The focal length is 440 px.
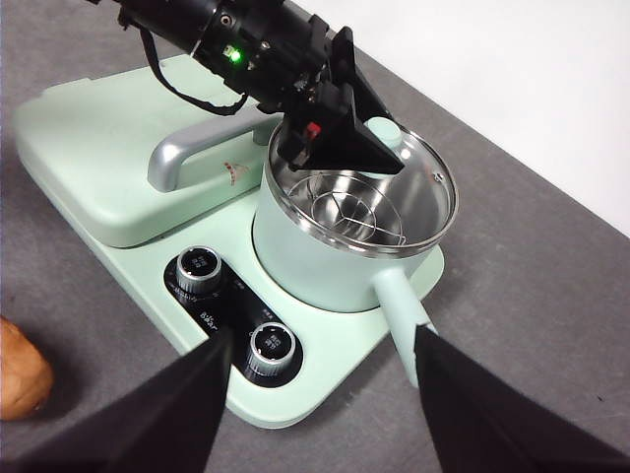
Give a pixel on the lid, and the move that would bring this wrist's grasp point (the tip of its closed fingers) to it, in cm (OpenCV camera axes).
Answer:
(385, 131), offset (4.4, -10.5, 19.9)

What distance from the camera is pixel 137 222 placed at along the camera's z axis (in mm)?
342

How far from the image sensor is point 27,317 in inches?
14.04

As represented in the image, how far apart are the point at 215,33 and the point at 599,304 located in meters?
0.523

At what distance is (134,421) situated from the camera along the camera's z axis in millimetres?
77

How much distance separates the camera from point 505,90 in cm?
66.1

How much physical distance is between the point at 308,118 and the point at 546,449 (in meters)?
0.261

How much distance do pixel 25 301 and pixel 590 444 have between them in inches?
16.17

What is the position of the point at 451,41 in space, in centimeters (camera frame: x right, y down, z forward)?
(19.6, -29.4, 68.0)

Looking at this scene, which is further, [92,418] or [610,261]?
[610,261]

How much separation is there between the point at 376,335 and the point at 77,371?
23.4 centimetres

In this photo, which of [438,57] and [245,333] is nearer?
[245,333]

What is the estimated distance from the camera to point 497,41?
0.638 m

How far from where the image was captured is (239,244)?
15.25 inches

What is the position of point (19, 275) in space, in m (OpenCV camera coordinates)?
(-0.256, 0.034, 0.376)

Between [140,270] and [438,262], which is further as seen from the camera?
[438,262]

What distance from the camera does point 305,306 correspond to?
366 millimetres

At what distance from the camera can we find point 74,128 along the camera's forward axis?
1.234ft
